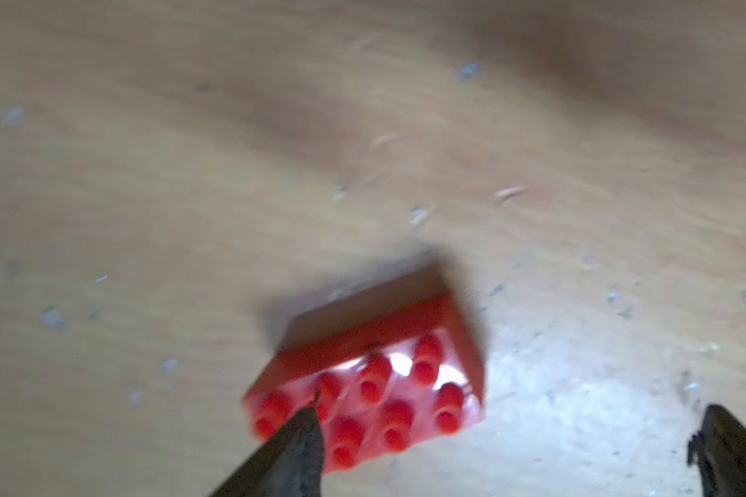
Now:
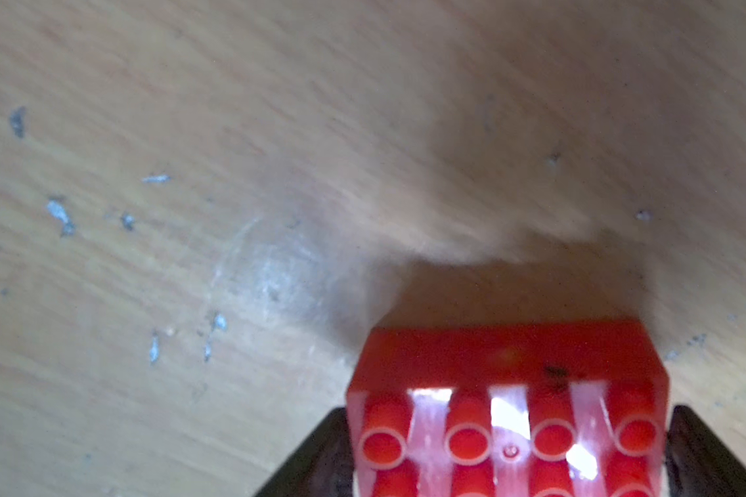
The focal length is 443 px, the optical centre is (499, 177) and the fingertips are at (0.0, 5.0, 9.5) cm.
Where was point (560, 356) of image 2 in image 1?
[378, 330]
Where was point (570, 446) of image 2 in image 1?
[382, 393]
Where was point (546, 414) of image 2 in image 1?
[363, 375]
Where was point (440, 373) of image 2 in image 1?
[304, 369]
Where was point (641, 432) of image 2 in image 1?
[425, 370]
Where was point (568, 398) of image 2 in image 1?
[383, 361]
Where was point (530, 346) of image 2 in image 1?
[364, 334]
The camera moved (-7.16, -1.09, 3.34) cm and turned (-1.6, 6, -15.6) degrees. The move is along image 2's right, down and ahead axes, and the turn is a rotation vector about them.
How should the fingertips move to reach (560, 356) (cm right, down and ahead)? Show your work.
In image 1: (378, 330)
Lens distortion: small
Without the rotation = (378, 330) rotated by (1.6, -6, 15.6) degrees = (291, 277)
Parallax in x = 291 - 560 = -269 px
Pixels from centre = 291 - 499 = -208 px
Depth = (focal length * move right - pixels from centre * move ahead) / parallax = (443 * (-7.16) - (-208) * 3.34) / (-269) = (-3171.88 - (-694.72)) / (-269) = -2477.16 / (-269) = 9.2 cm
Right of the camera ≈ 1.3 cm
Down from the camera ≈ 3.5 cm
From the fingertips = (right, down, depth) - fingertips = (1.3, 3.5, 9.2) - (0.0, 5.0, 9.5) = (1.3, -1.5, -0.3) cm
Is that point where the fingertips would close? maybe
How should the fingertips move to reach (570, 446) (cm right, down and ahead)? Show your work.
In image 1: (382, 393)
Lens distortion: small
Without the rotation = (382, 393) rotated by (1.6, -6, 15.6) degrees = (279, 340)
Parallax in x = 279 - 570 = -291 px
Pixels from centre = 279 - 499 = -220 px
Depth = (focal length * move right - pixels from centre * move ahead) / parallax = (443 * (-7.16) - (-220) * 3.34) / (-291) = (-3171.88 - (-734.8)) / (-291) = -2437.08 / (-291) = 8.4 cm
Right of the camera ≈ 1.3 cm
Down from the camera ≈ 4.8 cm
From the fingertips = (right, down, depth) - fingertips = (1.3, 4.8, 8.4) - (0.0, 5.0, 9.5) = (1.3, -0.2, -1.1) cm
Is that point where the fingertips would close? yes
